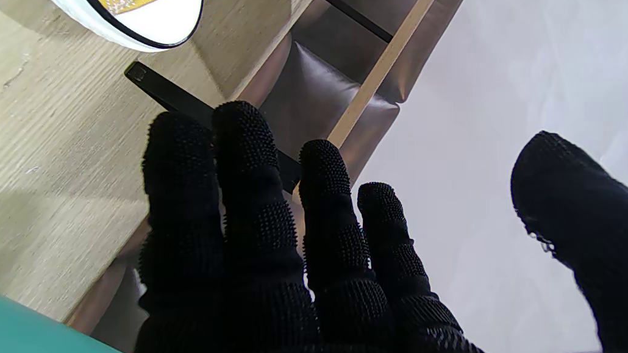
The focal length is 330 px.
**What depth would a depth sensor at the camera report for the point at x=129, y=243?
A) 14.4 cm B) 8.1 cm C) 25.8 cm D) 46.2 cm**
D

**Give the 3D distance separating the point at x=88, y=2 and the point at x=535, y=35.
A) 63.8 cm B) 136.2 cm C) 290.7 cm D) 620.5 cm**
A

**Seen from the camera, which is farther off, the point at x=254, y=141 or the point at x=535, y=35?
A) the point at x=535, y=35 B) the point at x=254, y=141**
A

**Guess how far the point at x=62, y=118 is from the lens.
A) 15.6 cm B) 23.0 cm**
B

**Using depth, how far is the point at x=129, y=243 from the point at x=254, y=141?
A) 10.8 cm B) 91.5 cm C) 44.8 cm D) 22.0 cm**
C

